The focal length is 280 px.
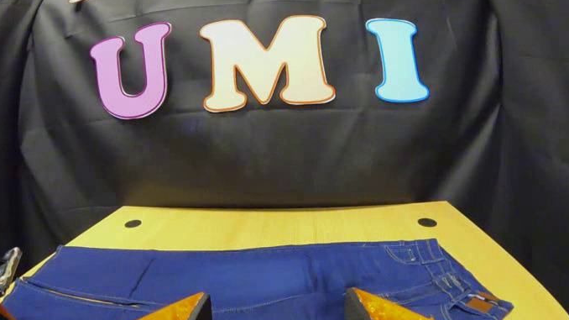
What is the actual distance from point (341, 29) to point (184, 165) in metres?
0.628

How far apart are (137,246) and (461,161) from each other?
987 mm

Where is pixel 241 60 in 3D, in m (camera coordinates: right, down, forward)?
(-0.114, -0.306, 0.678)

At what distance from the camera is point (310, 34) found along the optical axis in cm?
66.6

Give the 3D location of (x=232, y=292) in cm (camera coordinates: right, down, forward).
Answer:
(-8.8, 25.6, 40.2)

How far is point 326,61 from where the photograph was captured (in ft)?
2.230

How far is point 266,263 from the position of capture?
0.492 metres

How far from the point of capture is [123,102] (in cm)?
68.5

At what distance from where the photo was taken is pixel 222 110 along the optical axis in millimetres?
702

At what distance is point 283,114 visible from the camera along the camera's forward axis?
0.703 metres

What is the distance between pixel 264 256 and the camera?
518mm

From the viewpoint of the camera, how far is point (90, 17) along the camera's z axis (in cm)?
61.3

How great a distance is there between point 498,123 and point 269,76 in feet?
2.550

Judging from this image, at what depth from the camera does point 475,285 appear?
33.5cm

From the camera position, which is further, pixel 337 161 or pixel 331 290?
pixel 337 161

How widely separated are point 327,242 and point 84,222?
849mm

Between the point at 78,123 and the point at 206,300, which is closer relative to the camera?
the point at 206,300

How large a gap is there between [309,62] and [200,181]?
0.487 metres

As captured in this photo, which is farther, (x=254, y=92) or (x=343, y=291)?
(x=254, y=92)

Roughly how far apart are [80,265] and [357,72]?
88.8cm

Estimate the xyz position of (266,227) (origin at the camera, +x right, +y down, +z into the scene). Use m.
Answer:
(-0.045, 0.191, 0.658)

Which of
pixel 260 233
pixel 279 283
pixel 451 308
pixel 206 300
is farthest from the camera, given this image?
pixel 260 233

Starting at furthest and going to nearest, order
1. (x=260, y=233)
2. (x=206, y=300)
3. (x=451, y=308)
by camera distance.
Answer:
(x=260, y=233) → (x=451, y=308) → (x=206, y=300)
